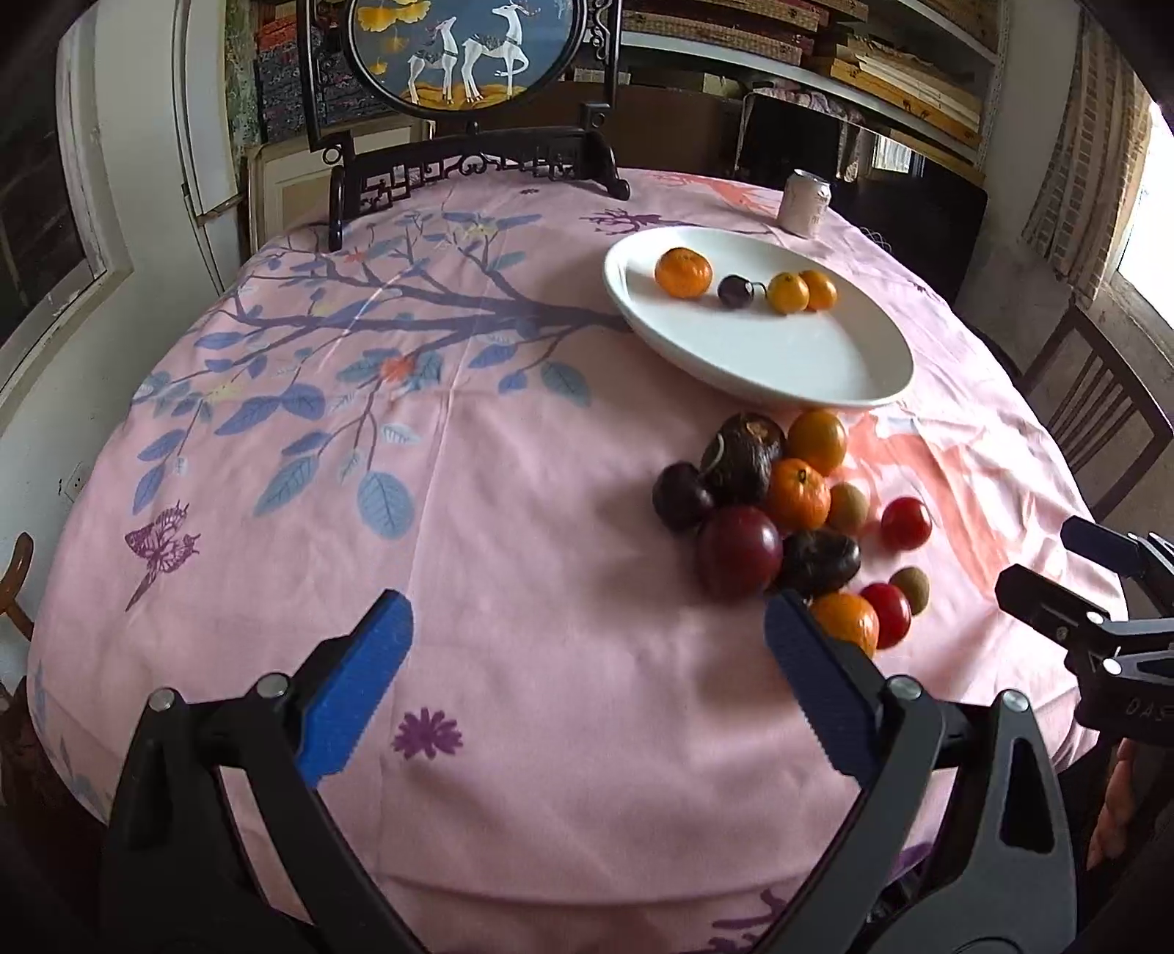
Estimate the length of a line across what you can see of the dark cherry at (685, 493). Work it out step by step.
Real size ≈ 2.5 cm
Edge pixels: (655, 511), (703, 484)
Size in pixels = √((703 − 655)² + (511 − 484)²) = 55 px
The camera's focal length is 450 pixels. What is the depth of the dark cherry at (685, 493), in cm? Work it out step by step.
Distance from the camera = focal length × real size / size in pixels = 450 × 2.5 / 55 = 20.5 cm
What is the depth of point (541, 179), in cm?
54.5
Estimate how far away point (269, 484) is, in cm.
20.5
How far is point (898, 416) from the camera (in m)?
0.280
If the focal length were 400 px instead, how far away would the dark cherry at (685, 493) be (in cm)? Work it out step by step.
Distance from the camera = focal length × real size / size in pixels = 400 × 2.5 / 55 = 18.2 cm
